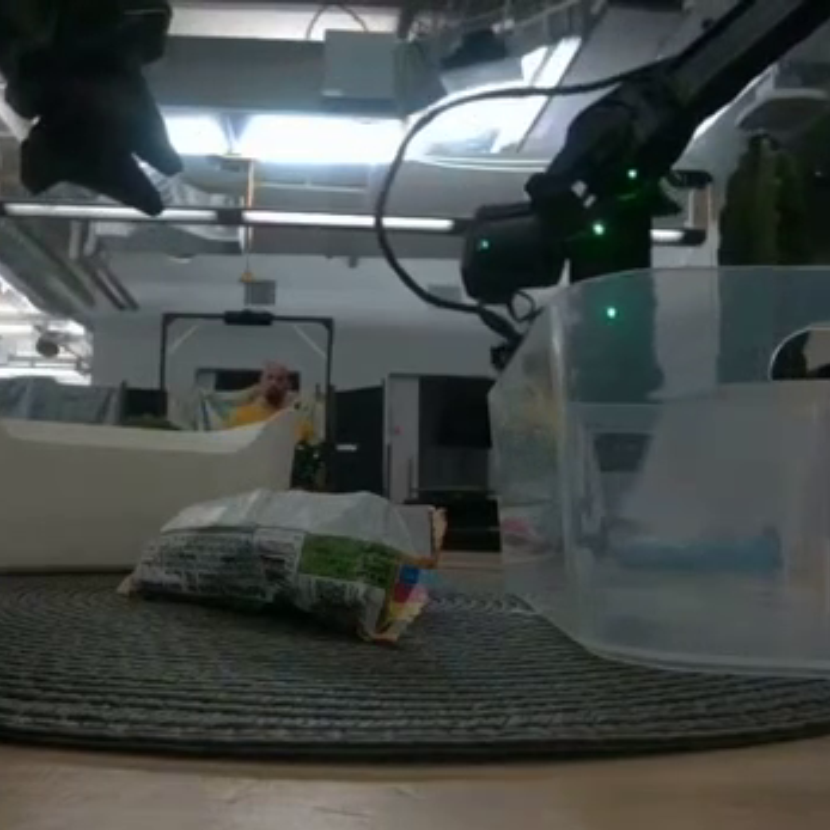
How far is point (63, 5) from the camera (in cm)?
39.9
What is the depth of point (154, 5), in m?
0.455
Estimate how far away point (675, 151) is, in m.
0.560
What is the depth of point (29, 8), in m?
0.373
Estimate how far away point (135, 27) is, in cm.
41.1
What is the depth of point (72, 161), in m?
0.464
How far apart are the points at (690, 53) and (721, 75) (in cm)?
2.8
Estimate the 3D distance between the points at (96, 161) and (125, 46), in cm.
7.3
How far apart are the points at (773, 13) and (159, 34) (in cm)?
39.3
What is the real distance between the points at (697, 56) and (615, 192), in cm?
9.8
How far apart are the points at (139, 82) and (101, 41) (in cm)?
2.8
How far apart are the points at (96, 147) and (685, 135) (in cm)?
40.2
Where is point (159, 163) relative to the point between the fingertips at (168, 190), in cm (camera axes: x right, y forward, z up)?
0.0, -2.6, 0.6
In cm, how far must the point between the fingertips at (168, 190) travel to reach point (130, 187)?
3.1
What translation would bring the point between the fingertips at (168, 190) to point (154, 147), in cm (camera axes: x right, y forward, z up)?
-0.3, -2.7, 1.5
